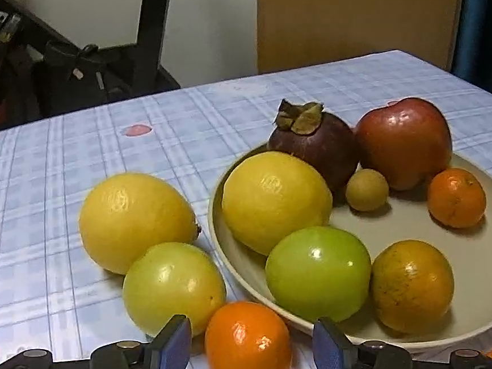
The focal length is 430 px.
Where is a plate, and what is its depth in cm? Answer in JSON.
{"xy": [491, 258], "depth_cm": 23.2}
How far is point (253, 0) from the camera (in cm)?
113.1
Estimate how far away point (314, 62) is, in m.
0.633
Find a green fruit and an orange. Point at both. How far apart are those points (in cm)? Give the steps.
Green fruit: at (318, 271), depth: about 18.2 cm
Orange: at (246, 339), depth: about 16.5 cm
Difference across the image: about 4.0 cm
Depth difference = 18.2 - 16.5 = 1.7 cm
Total distance = sqrt(difference across the image^2 + depth difference^2) = sqrt(4.0^2 + 1.7^2) = 4.3 cm
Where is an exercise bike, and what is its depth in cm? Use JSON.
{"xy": [9, 70], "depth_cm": 95.9}
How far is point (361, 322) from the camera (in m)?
0.200
